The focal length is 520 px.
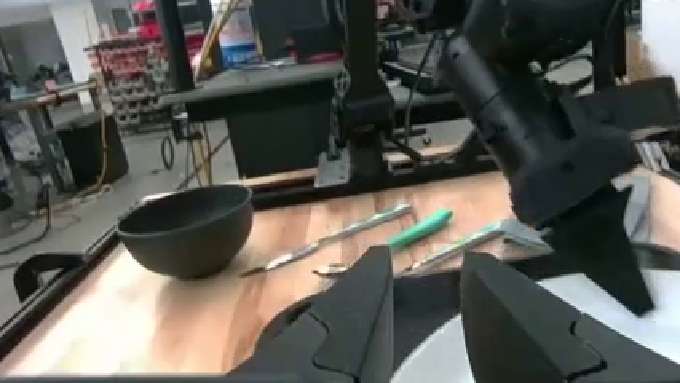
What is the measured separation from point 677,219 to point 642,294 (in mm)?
290

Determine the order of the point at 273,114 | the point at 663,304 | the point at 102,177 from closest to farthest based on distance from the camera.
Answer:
the point at 663,304, the point at 273,114, the point at 102,177

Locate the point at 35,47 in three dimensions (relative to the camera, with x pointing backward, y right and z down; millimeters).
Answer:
(-4981, -2822, -1351)

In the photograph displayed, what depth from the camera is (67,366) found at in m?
0.488

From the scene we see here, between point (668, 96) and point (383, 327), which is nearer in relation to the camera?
point (383, 327)

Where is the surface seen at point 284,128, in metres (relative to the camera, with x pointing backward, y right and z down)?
(-2.346, -0.242, -0.284)

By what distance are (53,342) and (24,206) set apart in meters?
3.858

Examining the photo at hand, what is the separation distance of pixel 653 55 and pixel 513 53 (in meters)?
4.020

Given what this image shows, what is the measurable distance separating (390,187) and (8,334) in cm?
48.8

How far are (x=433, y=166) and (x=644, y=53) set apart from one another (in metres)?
3.644

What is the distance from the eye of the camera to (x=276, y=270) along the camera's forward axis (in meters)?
0.589

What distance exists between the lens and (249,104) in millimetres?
1158

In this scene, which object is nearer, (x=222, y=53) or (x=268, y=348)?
(x=268, y=348)

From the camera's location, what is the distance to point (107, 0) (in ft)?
17.397

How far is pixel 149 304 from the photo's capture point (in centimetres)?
57.4

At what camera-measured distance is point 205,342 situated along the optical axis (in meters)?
0.480

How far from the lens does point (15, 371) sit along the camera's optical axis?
497mm

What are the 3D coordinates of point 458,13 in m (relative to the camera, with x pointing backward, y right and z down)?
(-0.334, 0.079, -0.118)

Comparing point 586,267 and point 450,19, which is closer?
point 586,267

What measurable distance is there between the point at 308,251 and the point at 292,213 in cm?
14.5

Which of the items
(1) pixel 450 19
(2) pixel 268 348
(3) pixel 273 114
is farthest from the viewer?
(3) pixel 273 114

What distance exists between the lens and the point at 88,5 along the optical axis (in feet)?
17.146

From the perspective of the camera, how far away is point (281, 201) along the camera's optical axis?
0.789 m
